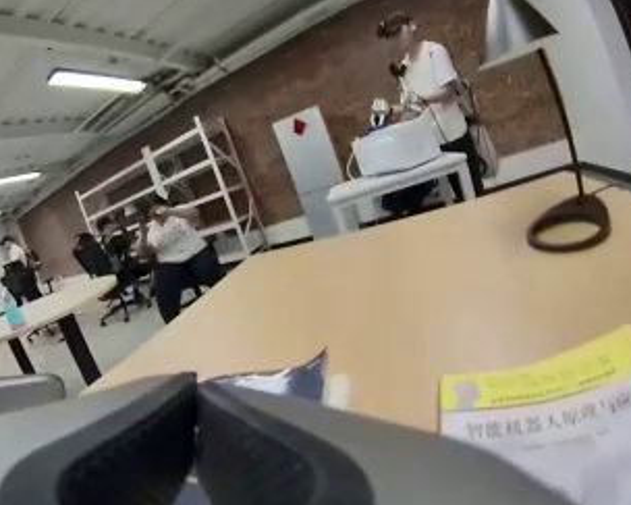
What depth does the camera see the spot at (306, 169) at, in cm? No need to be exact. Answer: around 325 centimeters
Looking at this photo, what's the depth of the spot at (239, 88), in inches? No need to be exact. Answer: around 144 inches
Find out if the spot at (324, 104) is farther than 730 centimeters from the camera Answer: no
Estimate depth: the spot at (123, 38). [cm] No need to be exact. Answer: around 220 centimeters
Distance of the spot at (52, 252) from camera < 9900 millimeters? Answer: yes
